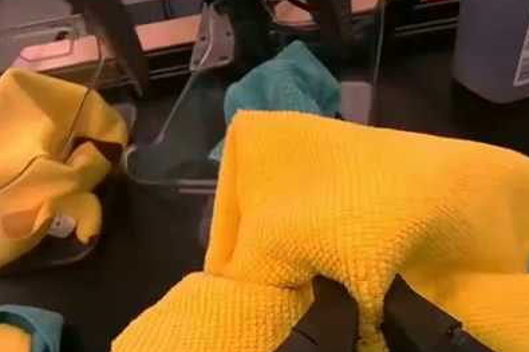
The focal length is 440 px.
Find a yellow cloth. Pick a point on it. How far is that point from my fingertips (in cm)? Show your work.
Where the fingertips would meet: pixel (363, 302), depth ≈ 11.0 cm
Yellow cloth: pixel (32, 182), depth ≈ 34.9 cm
Forward = object depth - fingertip depth = 34.9 - 11.0 = 23.9 cm
Right of the fingertips ≈ -24.6 cm
Down from the fingertips ≈ -5.5 cm
Total distance = sqrt(forward^2 + right^2 + down^2) = sqrt(23.9^2 + (-24.6)^2 + (-5.5)^2) = 34.7 cm
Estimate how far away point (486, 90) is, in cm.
43.5
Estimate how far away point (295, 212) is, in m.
0.111
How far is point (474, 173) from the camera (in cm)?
12.8
